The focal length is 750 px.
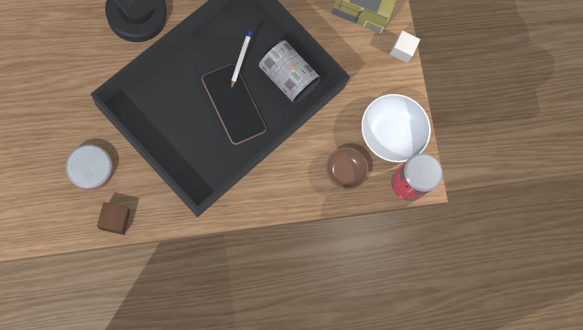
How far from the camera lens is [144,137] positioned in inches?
58.08

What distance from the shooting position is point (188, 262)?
2.176m

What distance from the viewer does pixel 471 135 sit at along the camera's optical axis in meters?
2.370

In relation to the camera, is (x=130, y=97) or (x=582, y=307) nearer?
(x=130, y=97)

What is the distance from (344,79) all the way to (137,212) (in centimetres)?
47.7

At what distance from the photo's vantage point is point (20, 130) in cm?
145.3

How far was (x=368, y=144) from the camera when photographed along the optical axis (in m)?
1.504

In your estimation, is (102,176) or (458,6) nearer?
(102,176)

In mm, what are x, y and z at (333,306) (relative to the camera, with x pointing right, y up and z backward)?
(122, -415, -2197)

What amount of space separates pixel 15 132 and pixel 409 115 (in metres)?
0.782

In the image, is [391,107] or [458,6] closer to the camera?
[391,107]

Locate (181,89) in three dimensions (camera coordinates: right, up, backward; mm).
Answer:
(-220, 151, -1506)

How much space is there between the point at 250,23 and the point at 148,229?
47.4cm

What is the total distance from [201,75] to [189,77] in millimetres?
24

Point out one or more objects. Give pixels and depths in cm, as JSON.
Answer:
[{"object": "phone", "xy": [234, 104], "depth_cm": 150.4}, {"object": "can", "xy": [289, 71], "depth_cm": 146.6}, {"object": "bowl", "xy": [395, 128], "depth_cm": 154.1}]

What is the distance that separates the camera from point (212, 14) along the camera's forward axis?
60.83 inches

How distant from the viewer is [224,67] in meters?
1.519

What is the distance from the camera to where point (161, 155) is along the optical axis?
147.1cm
